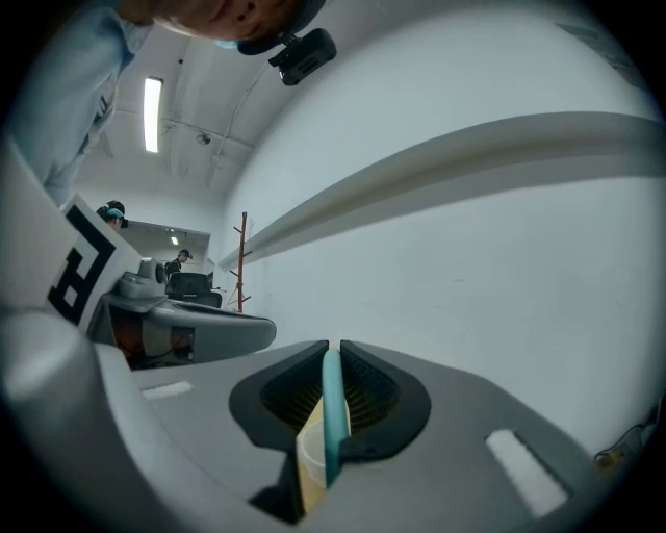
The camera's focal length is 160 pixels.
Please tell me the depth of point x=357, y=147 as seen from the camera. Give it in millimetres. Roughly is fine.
543 millimetres.
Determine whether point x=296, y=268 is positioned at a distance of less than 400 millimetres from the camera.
No.
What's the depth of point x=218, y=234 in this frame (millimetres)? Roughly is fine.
2873 millimetres.
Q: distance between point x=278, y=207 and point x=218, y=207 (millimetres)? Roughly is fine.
3129 millimetres.
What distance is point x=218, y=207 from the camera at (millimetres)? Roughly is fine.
2927 millimetres.
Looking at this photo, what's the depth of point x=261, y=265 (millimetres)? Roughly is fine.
1400 millimetres.
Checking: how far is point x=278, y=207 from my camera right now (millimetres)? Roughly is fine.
939 millimetres.
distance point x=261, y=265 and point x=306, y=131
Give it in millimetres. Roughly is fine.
1162 millimetres.
